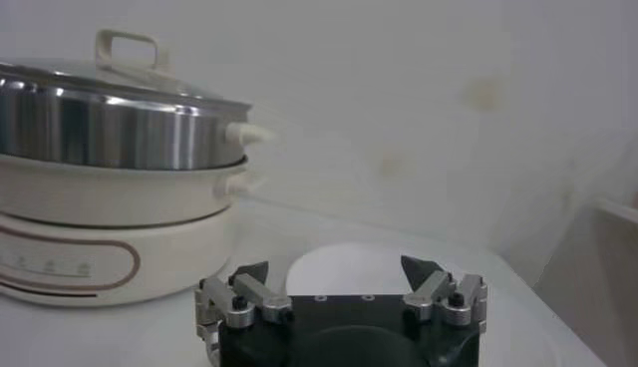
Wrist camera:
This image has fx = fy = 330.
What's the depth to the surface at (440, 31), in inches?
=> Approximately 26 inches.
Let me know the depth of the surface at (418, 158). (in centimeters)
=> The surface at (418, 158) sits about 70 centimeters away.
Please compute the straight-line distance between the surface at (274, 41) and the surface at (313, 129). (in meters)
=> Roughly 0.21 meters.
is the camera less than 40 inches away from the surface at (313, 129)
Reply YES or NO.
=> YES
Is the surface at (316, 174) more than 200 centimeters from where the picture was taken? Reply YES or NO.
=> NO
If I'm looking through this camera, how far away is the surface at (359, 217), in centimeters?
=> Close to 74 centimeters.
